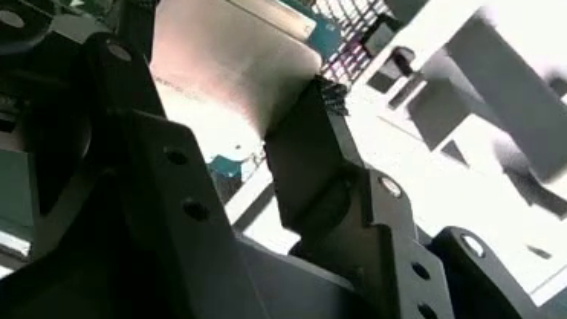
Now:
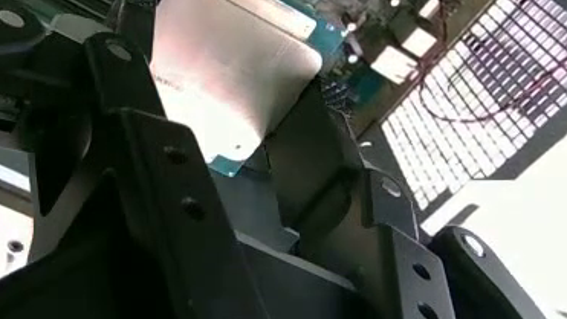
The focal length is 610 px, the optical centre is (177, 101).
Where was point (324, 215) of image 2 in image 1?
on the gripper
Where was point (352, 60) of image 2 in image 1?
hidden
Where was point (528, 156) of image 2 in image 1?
hidden
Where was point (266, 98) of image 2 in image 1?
moved
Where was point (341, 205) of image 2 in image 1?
on the gripper
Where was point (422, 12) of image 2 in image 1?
out of view
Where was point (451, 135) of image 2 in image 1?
hidden
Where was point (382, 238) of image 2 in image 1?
on the gripper
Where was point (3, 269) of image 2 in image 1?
out of view
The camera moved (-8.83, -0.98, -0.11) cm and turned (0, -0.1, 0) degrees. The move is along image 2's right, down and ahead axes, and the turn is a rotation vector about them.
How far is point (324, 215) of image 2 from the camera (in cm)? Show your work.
In image 1: it moves with the camera, so can't triangulate
Depth by eye ≈ 12.4 cm
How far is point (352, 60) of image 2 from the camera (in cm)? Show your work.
In image 1: hidden, so can't triangulate
Depth by eye ≈ 37.0 cm
